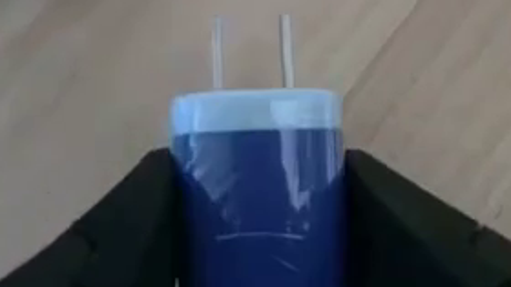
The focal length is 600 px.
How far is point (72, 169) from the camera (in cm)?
12.3
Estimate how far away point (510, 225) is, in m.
0.115
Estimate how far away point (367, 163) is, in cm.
9.8
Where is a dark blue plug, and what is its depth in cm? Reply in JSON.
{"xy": [256, 200], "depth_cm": 9.0}
